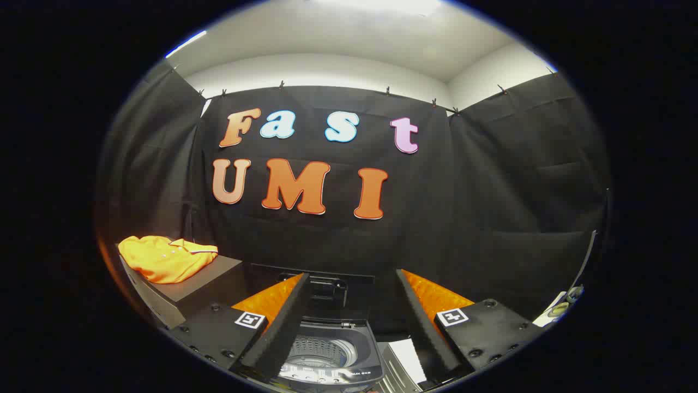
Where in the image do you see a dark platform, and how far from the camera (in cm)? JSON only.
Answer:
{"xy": [218, 270], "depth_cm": 35.1}

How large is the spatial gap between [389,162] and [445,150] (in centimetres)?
49.5

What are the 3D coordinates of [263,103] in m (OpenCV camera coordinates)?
(-0.717, -0.913, 1.067)

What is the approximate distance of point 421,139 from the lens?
1160 mm

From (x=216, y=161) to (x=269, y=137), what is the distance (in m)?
0.457

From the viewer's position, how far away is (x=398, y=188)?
1080mm

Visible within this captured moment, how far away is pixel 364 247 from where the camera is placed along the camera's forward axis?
1023 millimetres

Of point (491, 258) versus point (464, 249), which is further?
point (464, 249)

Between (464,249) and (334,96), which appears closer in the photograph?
(464,249)

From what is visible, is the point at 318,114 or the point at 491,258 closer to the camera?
the point at 491,258

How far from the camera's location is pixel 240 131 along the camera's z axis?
1.016m

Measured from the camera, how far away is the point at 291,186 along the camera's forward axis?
101.3 centimetres

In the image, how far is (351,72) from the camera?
1271mm

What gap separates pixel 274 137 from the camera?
1.038 m

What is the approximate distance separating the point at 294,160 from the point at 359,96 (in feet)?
2.554

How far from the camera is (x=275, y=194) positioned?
39.44 inches

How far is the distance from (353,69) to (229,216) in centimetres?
183.9

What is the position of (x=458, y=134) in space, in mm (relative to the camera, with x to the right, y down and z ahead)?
(852, -643, 1163)
